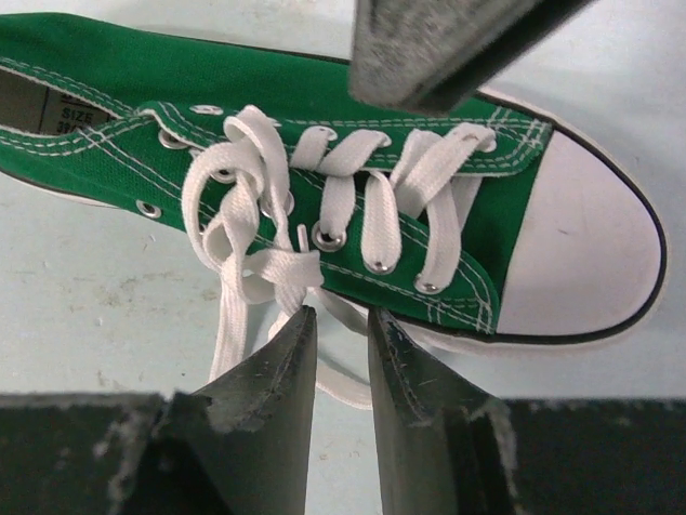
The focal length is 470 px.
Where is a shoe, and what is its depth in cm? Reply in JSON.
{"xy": [463, 221], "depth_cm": 14.4}
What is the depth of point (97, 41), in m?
0.15
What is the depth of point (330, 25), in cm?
19.0
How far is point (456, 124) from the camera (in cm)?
15.3
